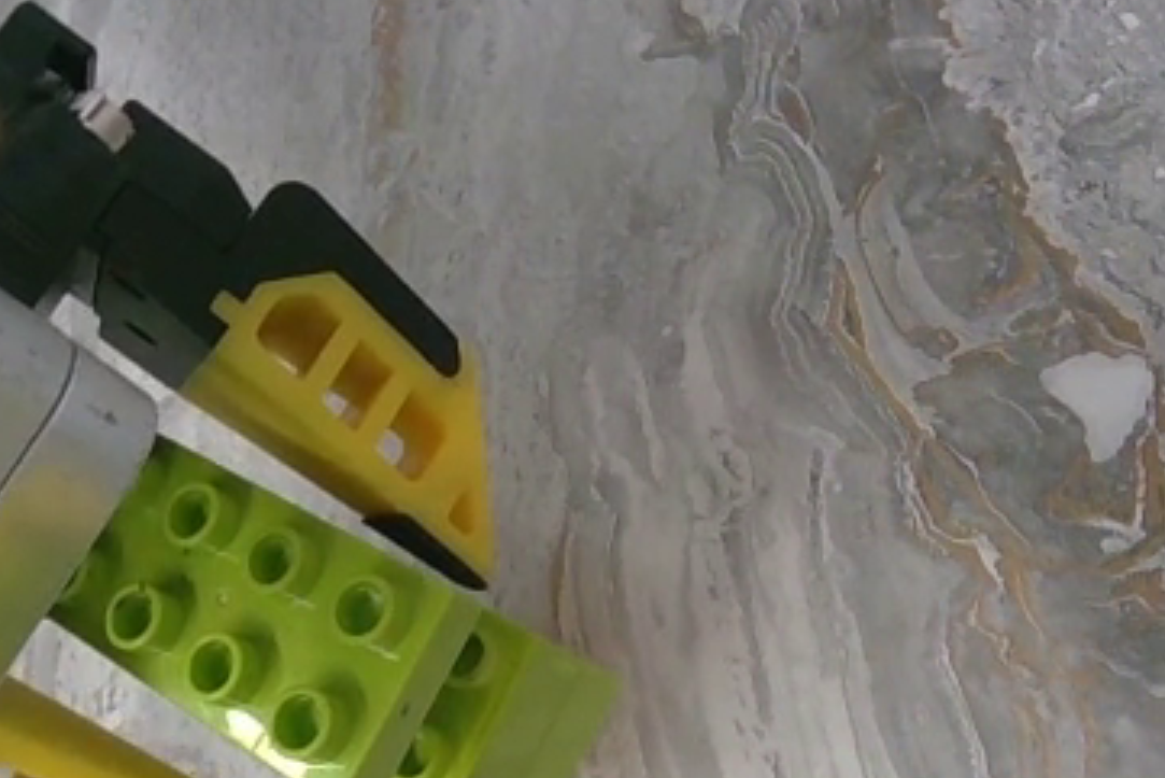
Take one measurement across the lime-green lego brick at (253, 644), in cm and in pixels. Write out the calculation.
Physical size ≈ 3.1 cm
Edge pixels: (206, 721), (328, 527)
Size in the image = √((328 - 206)² + (721 - 527)²) = 229 px
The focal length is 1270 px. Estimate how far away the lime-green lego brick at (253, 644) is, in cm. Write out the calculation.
Depth = focal length · physical size / size in the image = 1270 · 3.1 / 229 = 17.2 cm
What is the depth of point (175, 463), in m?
0.176
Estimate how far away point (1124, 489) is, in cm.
23.1
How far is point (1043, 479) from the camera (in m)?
0.237
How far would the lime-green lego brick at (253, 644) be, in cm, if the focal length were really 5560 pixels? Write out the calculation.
Depth = focal length · physical size / size in the image = 5560 · 3.1 / 229 = 75.3 cm
